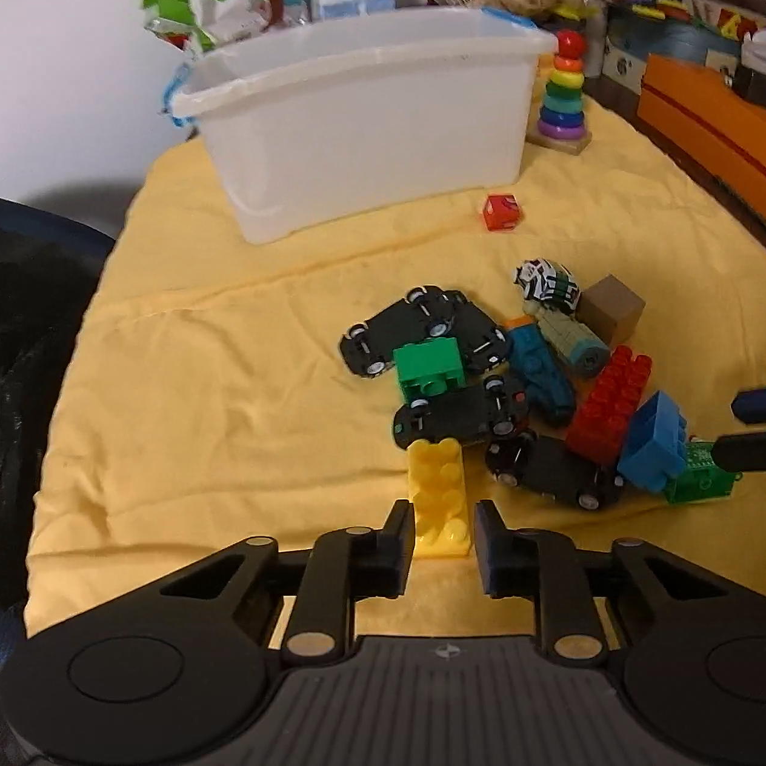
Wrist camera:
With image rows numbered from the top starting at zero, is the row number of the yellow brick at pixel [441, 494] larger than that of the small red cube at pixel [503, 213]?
yes
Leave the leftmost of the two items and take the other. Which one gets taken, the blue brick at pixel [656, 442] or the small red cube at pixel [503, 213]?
the blue brick
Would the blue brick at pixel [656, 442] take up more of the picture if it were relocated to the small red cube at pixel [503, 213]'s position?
no
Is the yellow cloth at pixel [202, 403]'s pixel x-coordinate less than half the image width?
yes
